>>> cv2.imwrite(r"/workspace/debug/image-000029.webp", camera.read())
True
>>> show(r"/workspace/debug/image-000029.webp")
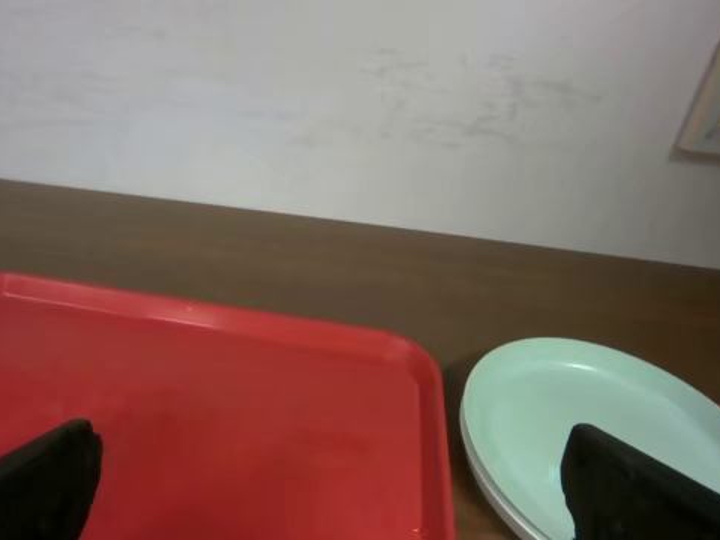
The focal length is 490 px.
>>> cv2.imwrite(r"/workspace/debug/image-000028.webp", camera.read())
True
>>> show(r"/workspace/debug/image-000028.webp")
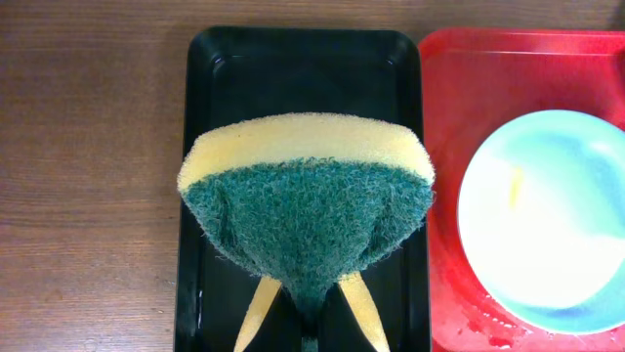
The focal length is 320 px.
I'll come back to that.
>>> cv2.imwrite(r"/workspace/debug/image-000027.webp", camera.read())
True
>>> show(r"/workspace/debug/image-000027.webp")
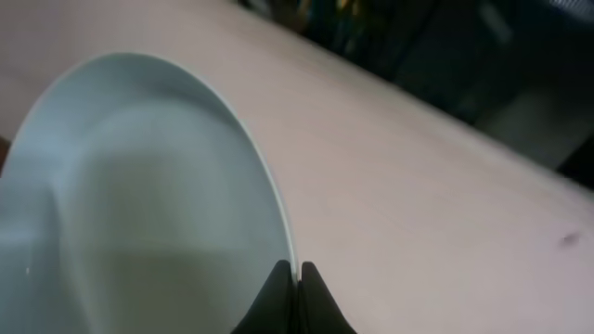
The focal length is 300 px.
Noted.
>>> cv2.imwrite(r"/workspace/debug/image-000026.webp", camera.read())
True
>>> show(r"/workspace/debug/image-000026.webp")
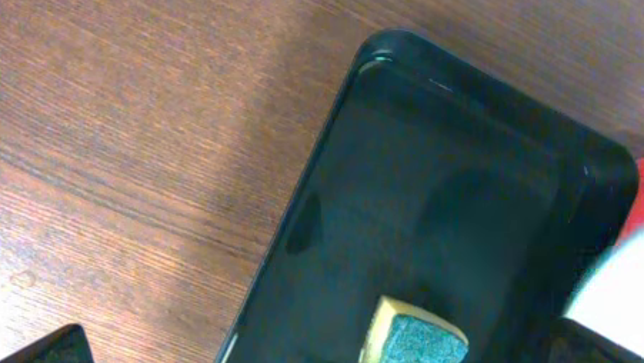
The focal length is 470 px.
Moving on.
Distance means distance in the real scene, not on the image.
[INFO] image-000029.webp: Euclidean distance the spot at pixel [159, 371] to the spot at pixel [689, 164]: 61 cm
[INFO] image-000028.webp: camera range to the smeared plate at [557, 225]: 28 cm
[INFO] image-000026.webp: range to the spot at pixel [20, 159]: 26 cm
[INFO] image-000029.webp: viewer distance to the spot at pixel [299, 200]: 62 cm
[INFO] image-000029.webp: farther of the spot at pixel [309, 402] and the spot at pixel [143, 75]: The spot at pixel [143, 75]
